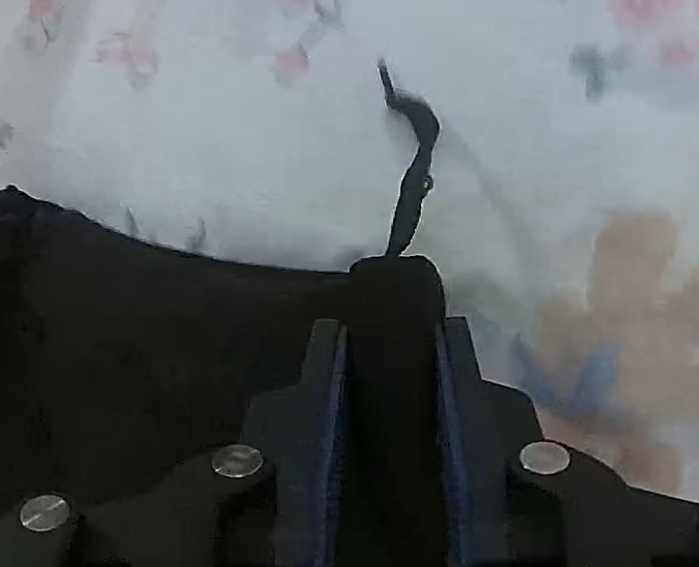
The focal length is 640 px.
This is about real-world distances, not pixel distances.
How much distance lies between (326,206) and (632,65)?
0.080m

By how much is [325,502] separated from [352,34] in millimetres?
123

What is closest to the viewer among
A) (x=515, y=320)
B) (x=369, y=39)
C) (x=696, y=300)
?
(x=696, y=300)

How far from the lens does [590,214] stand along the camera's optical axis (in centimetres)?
12.1

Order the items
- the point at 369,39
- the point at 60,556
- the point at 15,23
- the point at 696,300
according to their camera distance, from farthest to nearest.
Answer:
the point at 15,23 > the point at 369,39 > the point at 696,300 > the point at 60,556

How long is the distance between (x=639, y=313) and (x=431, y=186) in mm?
54

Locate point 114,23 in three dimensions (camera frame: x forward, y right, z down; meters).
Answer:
(0.226, -0.095, -0.099)

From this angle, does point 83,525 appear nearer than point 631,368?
Yes

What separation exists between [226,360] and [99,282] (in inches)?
2.34

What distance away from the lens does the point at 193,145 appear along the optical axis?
188 millimetres

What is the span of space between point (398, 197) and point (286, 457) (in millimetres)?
76

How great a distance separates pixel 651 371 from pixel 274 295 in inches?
3.53

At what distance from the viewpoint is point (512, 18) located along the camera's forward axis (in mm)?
134

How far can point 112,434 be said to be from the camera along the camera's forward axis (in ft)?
0.592

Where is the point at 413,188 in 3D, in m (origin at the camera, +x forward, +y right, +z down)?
(0.145, 0.014, -0.022)

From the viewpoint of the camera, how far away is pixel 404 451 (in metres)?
0.116

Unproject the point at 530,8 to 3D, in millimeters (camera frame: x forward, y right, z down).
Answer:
(132, 41, -62)

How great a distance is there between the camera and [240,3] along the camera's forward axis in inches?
7.33

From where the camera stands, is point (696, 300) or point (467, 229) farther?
point (467, 229)

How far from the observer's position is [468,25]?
14.1 cm

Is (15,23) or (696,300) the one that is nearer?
(696,300)

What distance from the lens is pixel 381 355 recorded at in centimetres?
12.2

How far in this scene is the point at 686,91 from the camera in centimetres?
11.0
